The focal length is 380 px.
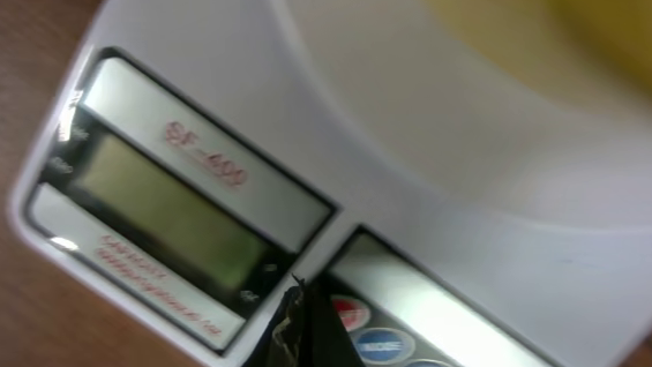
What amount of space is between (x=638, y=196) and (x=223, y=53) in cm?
9.3

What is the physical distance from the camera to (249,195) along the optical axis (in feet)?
0.30

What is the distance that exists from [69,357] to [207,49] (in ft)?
0.37

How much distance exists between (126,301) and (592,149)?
118mm

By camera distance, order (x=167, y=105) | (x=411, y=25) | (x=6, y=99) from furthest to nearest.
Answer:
(x=6, y=99)
(x=167, y=105)
(x=411, y=25)

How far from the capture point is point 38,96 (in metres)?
0.11

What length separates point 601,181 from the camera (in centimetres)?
7.5

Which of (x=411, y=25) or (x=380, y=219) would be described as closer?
(x=411, y=25)

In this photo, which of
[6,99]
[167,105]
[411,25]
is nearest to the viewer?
[411,25]

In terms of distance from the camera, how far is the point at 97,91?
0.09 m

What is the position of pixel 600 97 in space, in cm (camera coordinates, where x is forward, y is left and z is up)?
(7.0, -5.1, 1.6)

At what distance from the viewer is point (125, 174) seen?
95mm

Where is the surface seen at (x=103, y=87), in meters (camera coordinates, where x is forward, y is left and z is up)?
(0.090, 0.055, 0.024)

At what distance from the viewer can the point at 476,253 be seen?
91mm

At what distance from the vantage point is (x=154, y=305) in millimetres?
103

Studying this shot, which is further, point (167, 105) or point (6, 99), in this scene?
point (6, 99)

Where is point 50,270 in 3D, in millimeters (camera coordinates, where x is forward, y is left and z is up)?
(118, 89, -28)

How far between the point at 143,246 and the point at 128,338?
43mm

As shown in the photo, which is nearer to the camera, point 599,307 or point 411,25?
point 411,25

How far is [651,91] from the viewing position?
7.1cm

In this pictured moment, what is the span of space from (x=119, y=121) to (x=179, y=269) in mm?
41

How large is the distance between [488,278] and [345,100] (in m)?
0.06

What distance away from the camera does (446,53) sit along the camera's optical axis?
0.224 feet
